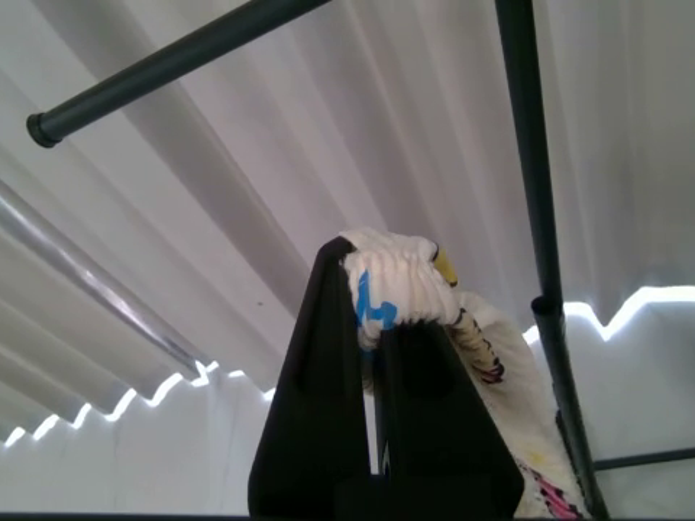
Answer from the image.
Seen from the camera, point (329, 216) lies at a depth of one hundred seven centimetres.
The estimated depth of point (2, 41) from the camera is eighty-three centimetres.
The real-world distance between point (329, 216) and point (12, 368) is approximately one hundred twenty-four centimetres.
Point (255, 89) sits eighty-eight centimetres from the camera.
